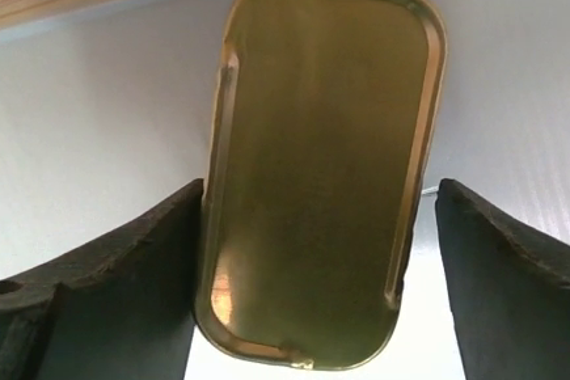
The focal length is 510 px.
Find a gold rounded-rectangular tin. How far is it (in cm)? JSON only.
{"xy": [330, 74], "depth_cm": 11.4}
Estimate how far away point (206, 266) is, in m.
0.120
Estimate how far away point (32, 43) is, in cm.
16.2
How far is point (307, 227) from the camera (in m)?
0.118
